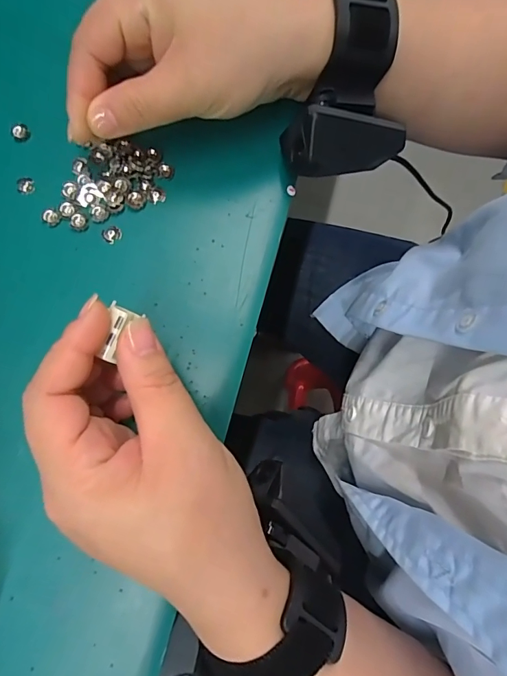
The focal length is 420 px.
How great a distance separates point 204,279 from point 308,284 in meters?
0.26

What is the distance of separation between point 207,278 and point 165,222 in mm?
42

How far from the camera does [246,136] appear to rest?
0.799 feet

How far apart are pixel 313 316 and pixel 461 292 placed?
252mm

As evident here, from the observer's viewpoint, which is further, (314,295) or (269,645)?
(314,295)

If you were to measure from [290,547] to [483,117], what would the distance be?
0.27 metres

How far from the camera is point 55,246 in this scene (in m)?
0.23

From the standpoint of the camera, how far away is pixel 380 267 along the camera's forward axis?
44.7cm

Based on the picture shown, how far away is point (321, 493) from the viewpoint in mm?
417

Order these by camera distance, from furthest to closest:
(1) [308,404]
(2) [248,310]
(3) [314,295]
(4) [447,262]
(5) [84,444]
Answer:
(1) [308,404] > (3) [314,295] > (4) [447,262] > (2) [248,310] > (5) [84,444]

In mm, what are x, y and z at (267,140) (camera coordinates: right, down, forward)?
(8, -114, 242)

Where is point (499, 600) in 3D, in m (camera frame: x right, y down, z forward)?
(0.089, 0.095, 0.151)

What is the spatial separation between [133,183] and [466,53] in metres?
0.19

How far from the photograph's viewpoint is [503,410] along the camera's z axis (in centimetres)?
17.0

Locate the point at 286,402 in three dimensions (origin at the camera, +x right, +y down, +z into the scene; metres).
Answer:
(0.073, 0.143, 0.922)

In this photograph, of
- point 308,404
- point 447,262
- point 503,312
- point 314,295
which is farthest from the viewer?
point 308,404

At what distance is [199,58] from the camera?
190 mm

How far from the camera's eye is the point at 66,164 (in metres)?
0.24

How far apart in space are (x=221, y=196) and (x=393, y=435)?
0.581 ft

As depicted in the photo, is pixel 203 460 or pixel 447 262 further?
pixel 447 262

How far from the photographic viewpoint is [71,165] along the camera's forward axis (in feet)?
0.79

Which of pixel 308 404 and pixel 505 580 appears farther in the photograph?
pixel 308 404

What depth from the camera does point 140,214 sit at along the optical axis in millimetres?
239
